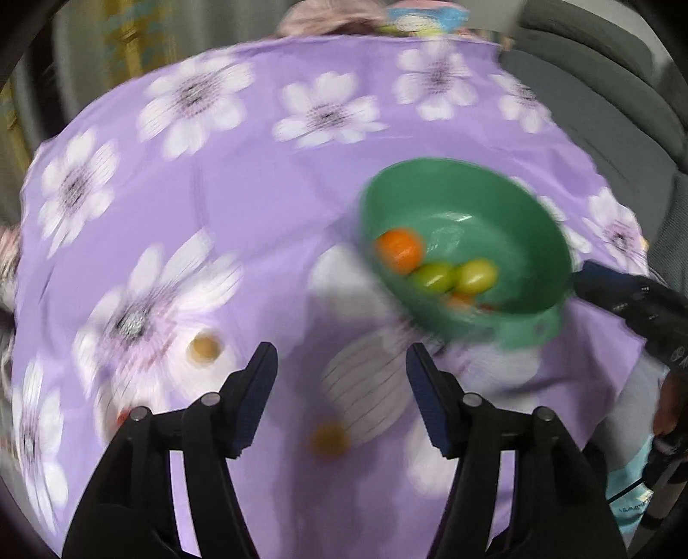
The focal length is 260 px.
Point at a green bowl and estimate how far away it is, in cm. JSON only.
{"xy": [467, 210], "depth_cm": 28.2}
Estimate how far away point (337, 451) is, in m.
0.147
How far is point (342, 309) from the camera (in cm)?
21.2
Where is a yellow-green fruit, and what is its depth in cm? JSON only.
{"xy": [476, 276], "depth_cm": 21.6}
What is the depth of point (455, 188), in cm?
27.1
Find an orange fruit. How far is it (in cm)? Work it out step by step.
Position in the image: (400, 247)
Edge pixels: (385, 232), (417, 267)
Apparent size = sqrt((417 - 385)^2 + (267 - 232)^2) = 47 px
Actual size ≈ 4.2 cm
Distance from the camera = focal length * actual size / apparent size = 260 * 4.2 / 47 = 23.2 cm
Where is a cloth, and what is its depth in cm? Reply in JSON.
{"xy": [161, 233], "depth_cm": 29.0}
